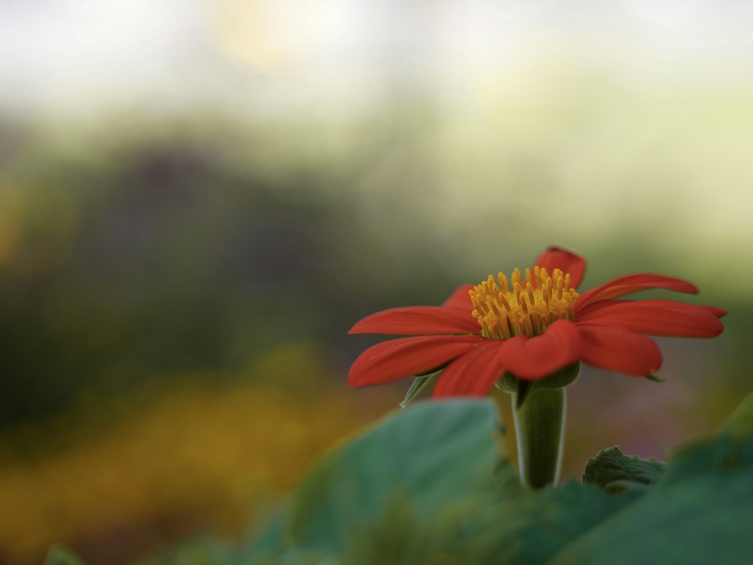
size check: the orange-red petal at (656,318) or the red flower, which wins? The red flower, I'd say.
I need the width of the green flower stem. Probably around 9 millimeters.
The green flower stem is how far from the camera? Estimated at 210 millimeters.
